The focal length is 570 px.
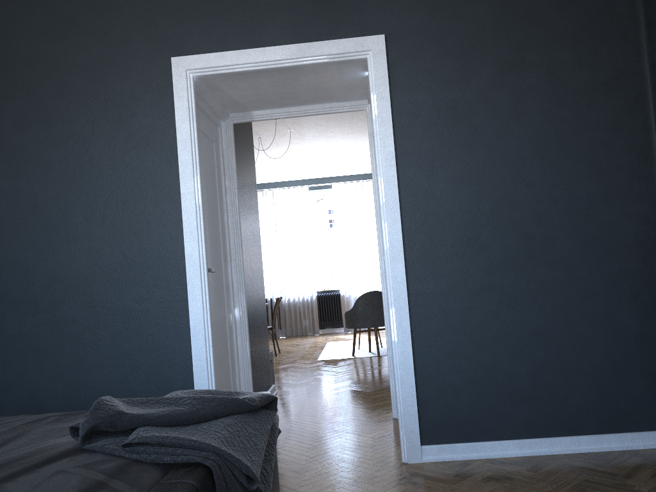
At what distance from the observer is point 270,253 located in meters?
10.6

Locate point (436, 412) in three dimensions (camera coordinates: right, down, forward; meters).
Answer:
(0.57, 0.83, 2.99)

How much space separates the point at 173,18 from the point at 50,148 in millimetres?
1004

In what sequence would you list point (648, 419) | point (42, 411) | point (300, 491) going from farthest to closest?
point (42, 411) → point (648, 419) → point (300, 491)

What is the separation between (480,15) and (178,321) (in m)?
2.32

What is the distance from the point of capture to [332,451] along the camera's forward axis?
3277 millimetres

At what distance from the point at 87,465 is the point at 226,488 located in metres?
0.33

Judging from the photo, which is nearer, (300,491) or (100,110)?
(300,491)

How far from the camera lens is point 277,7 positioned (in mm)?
3130

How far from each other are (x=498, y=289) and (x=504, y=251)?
20 cm

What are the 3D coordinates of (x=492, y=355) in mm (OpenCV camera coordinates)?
(862, 525, 2979)

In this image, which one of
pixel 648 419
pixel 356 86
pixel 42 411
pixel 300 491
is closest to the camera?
pixel 300 491

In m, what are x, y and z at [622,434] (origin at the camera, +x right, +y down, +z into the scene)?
(1.51, 0.92, 2.91)

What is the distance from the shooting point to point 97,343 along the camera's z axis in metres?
3.12

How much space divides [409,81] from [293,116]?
48.0 inches

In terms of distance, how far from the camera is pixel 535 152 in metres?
3.00

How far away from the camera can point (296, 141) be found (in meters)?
8.10

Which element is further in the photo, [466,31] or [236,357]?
[236,357]

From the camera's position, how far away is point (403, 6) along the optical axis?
3.08 metres

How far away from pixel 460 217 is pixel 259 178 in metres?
8.00

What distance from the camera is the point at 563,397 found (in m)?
2.95

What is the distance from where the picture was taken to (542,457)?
288cm
